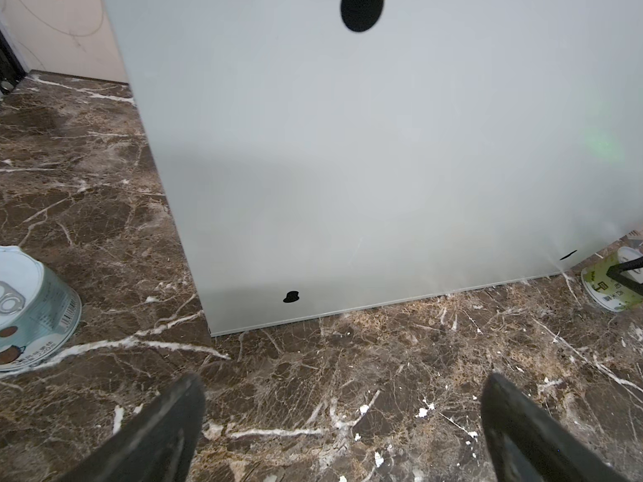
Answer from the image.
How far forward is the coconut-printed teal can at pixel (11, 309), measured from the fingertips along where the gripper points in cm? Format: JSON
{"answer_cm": 10.0}
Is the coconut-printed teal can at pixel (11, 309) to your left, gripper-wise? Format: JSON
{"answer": true}
